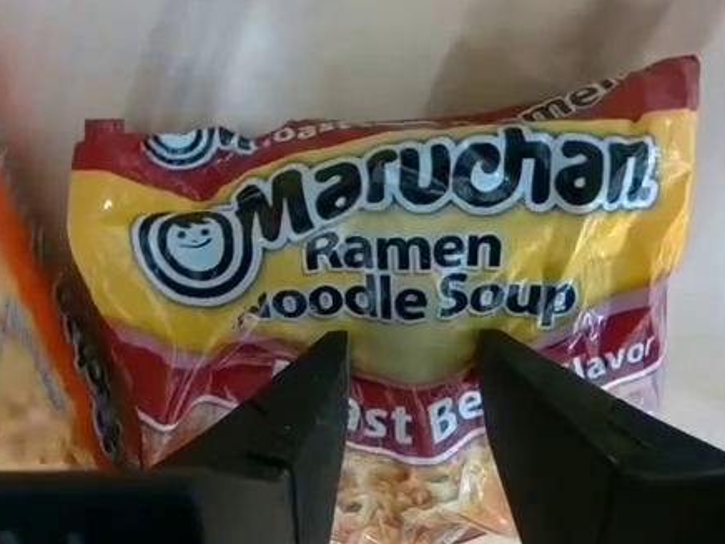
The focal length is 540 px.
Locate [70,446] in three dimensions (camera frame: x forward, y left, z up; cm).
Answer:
(11.3, 6.0, -3.6)

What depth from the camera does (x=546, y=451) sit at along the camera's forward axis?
0.268 feet

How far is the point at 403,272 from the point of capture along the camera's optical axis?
9.8 centimetres

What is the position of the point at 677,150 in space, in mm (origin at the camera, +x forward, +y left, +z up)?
(99, -58, 22)

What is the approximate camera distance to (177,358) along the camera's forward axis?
0.106 metres

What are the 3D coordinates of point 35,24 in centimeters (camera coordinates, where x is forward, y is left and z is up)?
(11.5, 6.9, 5.2)

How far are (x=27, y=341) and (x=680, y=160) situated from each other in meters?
0.131

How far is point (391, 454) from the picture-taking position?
0.363 feet

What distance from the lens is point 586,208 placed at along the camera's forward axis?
97 mm

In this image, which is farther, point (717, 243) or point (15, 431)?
point (717, 243)

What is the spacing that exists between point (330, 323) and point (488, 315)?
1.17 inches

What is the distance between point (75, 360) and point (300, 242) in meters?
0.061

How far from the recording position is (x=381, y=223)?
96mm

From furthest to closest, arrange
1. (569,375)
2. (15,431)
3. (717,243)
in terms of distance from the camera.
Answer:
(717,243), (15,431), (569,375)

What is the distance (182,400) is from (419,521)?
0.186ft

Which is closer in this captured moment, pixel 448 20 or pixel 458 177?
pixel 458 177

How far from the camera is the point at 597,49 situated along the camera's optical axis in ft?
0.408

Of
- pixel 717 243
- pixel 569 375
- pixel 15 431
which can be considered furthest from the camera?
pixel 717 243

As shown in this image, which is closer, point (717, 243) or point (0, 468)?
point (0, 468)

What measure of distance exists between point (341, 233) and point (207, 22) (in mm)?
59

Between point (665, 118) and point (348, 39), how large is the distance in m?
0.067

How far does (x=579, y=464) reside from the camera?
7.1 centimetres

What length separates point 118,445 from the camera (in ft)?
0.418
